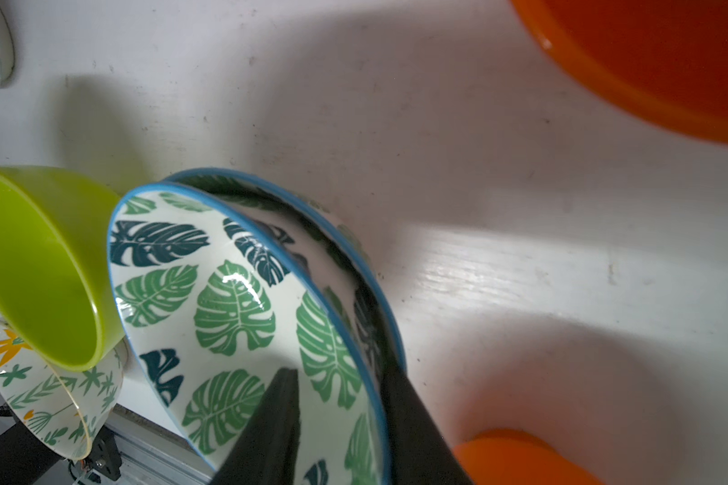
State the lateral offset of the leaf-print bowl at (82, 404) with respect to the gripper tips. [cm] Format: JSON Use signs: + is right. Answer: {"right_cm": -17.1}
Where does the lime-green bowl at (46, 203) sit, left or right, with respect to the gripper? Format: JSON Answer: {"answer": "left"}
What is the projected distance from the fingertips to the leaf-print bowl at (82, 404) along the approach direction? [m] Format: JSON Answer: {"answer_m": 0.064}
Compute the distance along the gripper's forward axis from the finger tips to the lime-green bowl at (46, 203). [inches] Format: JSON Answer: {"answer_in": 2.4}
